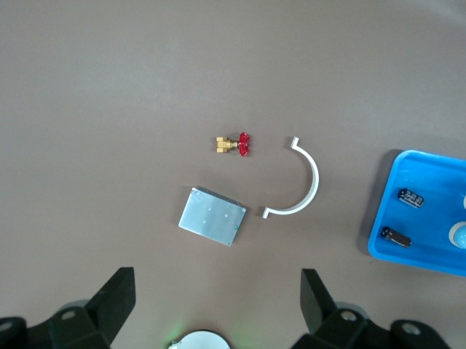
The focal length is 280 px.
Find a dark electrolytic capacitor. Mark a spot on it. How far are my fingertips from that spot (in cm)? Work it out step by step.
Where the fingertips would meet: pixel (217, 284), depth ≈ 16.4 cm
Dark electrolytic capacitor: pixel (410, 198), depth ≈ 63.3 cm
Ahead = object depth - fingertip depth = 63.3 - 16.4 = 46.9 cm
Right of the fingertips ≈ 40.6 cm
Down from the fingertips ≈ -1.6 cm
Distance = √(ahead² + right² + down²) = √(46.9² + 40.6² + (-1.6)²) = 62.1 cm
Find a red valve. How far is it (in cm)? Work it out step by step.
Location: (243, 143)
Opposite edges: (243, 132), (243, 155)
Size in pixels = 155 - 132 = 23 px
Real size ≈ 5.0 cm
Distance from the camera = focal length × real size / size in pixels = 280 × 5.0 / 23 = 60.9 cm
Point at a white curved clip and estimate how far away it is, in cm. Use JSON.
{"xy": [287, 211], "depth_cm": 65.2}
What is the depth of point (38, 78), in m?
0.630
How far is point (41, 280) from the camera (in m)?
0.720
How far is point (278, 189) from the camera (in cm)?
66.5
